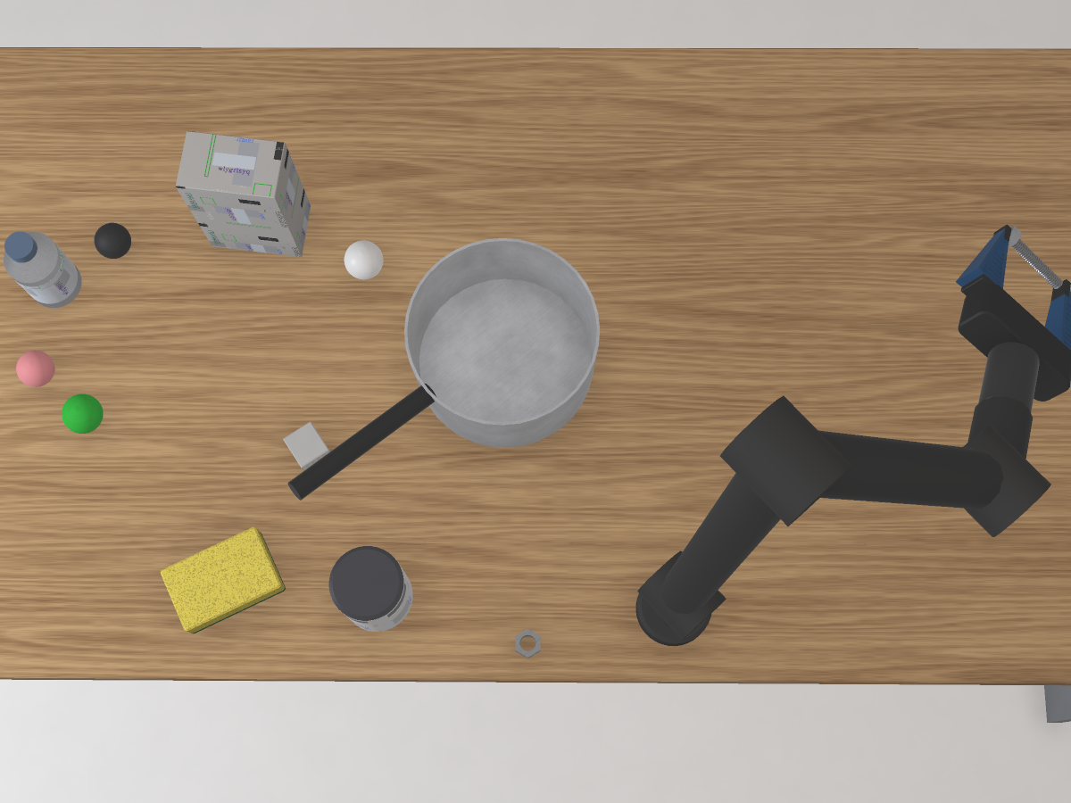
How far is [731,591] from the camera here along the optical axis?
5.220ft

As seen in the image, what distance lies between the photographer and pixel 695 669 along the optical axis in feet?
5.154

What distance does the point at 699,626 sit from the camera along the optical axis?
5.076 feet

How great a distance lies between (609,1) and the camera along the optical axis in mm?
2463

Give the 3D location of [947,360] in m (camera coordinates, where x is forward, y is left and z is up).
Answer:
(1.652, -0.450, 0.044)

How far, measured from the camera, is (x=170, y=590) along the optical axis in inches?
61.60

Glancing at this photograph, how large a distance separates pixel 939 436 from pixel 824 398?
12.9cm

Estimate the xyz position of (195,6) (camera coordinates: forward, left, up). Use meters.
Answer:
(2.468, 0.554, 0.644)

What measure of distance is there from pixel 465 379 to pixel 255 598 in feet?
1.058

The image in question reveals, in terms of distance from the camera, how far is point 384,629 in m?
1.568

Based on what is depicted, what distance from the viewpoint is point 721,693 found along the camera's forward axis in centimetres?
218.2

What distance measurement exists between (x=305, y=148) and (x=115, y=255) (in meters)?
0.244

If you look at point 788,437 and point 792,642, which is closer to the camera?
point 788,437

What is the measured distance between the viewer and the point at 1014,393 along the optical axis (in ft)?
3.884

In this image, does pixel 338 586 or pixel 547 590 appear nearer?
pixel 338 586

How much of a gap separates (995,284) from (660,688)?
1092 millimetres

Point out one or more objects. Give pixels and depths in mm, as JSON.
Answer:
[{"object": "nut", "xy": [521, 637], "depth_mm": 1567}, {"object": "bottle", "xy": [41, 269], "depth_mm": 1589}]
